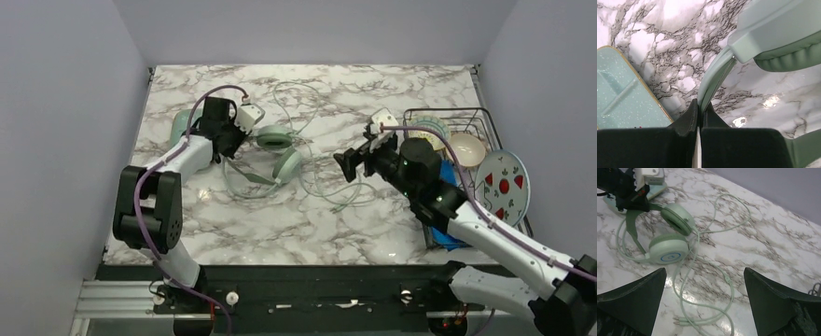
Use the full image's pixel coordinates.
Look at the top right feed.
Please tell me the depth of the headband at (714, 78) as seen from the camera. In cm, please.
11.3 centimetres
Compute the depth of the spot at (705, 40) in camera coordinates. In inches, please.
7.5 inches
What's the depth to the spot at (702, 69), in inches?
7.8 inches
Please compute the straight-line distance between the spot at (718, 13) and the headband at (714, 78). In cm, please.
11.0 centimetres
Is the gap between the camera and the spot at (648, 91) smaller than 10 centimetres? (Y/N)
N
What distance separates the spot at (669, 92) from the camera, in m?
0.220 metres
